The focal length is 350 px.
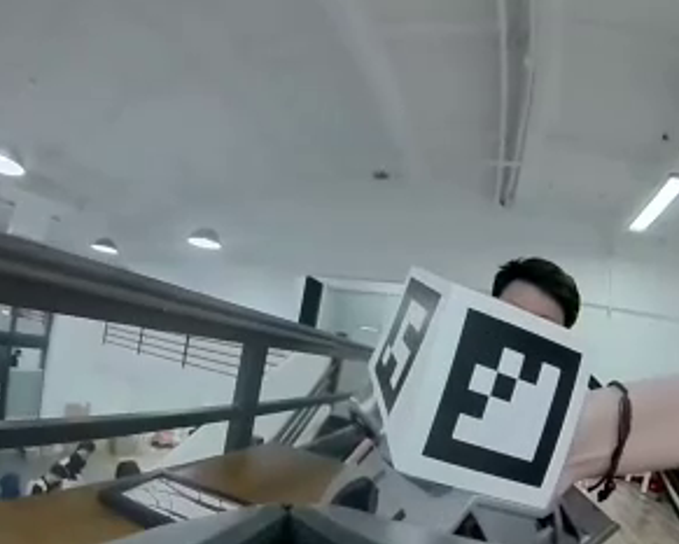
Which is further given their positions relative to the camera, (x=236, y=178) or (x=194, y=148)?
(x=236, y=178)

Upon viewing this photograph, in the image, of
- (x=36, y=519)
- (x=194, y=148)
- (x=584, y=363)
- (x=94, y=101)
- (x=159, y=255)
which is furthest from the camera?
(x=159, y=255)

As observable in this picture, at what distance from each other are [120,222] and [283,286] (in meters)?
3.340

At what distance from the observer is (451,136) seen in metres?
3.778

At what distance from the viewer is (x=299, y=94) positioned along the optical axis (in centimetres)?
343.0

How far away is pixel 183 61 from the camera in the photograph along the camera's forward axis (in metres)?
2.989

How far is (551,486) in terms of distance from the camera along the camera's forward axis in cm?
10.4

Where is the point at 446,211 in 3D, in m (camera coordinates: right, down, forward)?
(1.507, -0.868, 4.997)

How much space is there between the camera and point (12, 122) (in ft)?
11.135

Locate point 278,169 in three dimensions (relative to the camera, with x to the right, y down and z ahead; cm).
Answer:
(-80.1, -141.6, 476.8)

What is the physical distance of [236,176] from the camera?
4990mm

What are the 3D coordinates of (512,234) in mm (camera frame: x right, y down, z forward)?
(2355, -550, 4732)

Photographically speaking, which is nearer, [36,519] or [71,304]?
[36,519]

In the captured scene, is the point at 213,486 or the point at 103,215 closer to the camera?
the point at 213,486

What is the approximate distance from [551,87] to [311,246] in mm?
3697

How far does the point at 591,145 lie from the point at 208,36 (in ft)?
12.446

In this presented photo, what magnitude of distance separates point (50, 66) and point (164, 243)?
3.657 m

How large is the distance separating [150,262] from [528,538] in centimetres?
684.6

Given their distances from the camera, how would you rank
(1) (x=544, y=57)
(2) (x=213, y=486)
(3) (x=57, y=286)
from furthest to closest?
(1) (x=544, y=57) > (2) (x=213, y=486) > (3) (x=57, y=286)

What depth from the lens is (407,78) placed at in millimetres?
3109

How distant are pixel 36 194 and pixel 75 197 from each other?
0.768 meters

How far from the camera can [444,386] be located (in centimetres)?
10.7

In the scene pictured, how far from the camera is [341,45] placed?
2.831 metres
